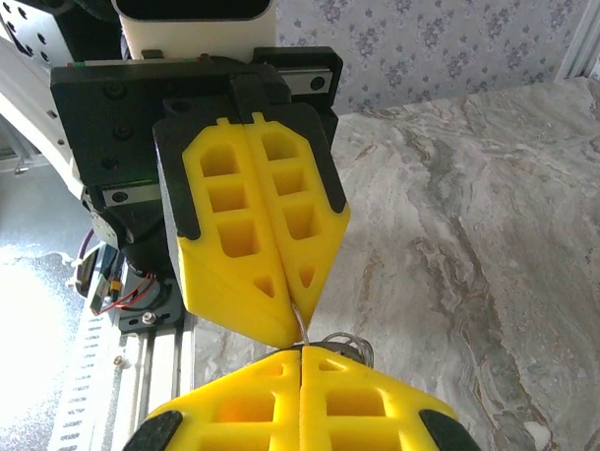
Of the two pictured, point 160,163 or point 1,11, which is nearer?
point 160,163

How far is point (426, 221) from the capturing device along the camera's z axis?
0.49 meters

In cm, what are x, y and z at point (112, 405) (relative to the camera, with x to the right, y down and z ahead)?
(-17.9, 17.2, 36.3)

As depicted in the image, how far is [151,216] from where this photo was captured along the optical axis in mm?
389

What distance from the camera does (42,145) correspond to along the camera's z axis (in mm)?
354

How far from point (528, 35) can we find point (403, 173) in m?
0.40

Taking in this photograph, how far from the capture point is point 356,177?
1.824 ft

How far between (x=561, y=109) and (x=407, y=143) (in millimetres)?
272

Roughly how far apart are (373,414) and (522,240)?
0.46 meters

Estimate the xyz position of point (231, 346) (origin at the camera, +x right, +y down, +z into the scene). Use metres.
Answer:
(-0.070, 0.124, 0.394)

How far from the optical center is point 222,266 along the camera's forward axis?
0.10m

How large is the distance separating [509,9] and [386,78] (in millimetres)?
227

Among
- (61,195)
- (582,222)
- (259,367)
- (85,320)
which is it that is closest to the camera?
(259,367)

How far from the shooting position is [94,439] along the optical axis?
34.3cm

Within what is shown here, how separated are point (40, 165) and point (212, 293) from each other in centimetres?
68.6

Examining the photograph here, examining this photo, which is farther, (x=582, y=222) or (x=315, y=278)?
(x=582, y=222)

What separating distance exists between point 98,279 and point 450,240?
16.54 inches

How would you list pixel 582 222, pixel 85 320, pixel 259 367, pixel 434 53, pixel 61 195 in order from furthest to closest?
1. pixel 434 53
2. pixel 61 195
3. pixel 582 222
4. pixel 85 320
5. pixel 259 367

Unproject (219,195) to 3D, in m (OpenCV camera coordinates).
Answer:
(-0.022, -0.008, 0.107)

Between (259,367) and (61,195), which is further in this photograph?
(61,195)

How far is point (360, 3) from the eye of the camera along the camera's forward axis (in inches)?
23.54

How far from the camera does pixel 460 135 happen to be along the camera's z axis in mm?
606

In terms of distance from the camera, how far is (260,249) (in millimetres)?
103
